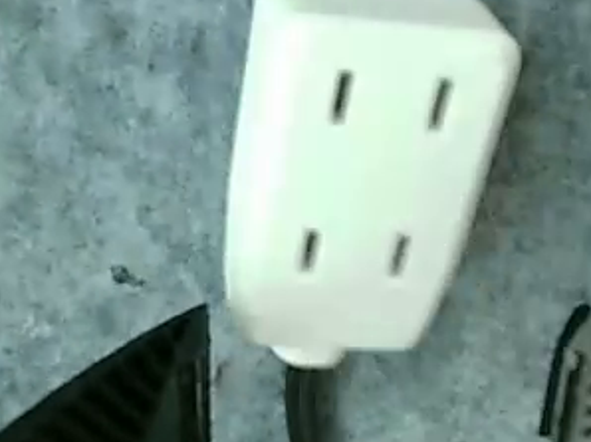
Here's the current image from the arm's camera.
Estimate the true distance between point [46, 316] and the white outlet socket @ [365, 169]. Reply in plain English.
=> 6.0 centimeters
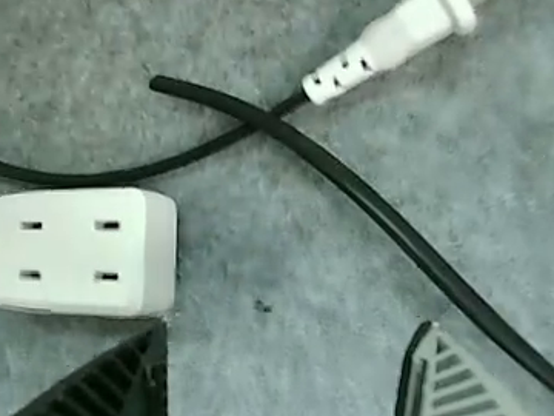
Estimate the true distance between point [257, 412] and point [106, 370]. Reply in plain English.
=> 6.0 centimeters
